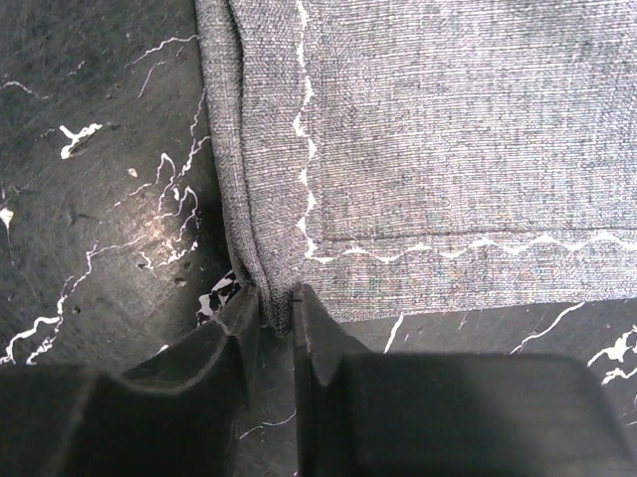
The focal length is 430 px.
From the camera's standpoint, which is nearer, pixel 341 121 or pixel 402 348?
pixel 341 121

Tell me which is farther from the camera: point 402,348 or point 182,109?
point 402,348

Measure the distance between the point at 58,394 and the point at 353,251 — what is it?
4.99 inches

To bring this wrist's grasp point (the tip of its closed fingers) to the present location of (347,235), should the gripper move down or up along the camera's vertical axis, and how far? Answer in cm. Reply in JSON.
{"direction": "up", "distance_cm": 2.0}

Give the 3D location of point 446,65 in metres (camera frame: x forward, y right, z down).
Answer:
(0.146, 0.042, -0.058)

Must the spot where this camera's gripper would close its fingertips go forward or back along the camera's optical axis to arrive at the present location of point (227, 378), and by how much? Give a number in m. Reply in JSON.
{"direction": "back", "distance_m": 0.068}

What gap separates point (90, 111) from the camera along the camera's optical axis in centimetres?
13.2

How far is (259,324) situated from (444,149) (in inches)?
3.44

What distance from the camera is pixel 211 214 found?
0.476ft

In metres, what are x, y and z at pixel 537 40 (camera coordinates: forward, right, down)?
(0.148, 0.074, -0.067)

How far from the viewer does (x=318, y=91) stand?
0.142 metres

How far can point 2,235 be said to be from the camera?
0.134 meters

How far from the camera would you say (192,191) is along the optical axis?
14.3cm

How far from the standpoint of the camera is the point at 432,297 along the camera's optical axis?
0.160 metres

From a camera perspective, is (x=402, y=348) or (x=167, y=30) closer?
(x=167, y=30)

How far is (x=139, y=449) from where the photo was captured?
0.043 metres

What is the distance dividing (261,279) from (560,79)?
0.124m

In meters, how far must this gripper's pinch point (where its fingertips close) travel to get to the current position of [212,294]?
0.022

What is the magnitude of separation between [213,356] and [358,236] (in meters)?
0.082

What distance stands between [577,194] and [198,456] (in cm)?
15.9

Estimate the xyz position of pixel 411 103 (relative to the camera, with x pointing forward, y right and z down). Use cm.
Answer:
(14.7, 3.1, -4.5)

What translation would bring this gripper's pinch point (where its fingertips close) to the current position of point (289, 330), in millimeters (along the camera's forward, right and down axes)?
(6, 5, 14)

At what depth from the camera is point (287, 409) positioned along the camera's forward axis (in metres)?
0.164

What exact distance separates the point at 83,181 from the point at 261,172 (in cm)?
5.8

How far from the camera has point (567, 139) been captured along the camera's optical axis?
0.518 ft
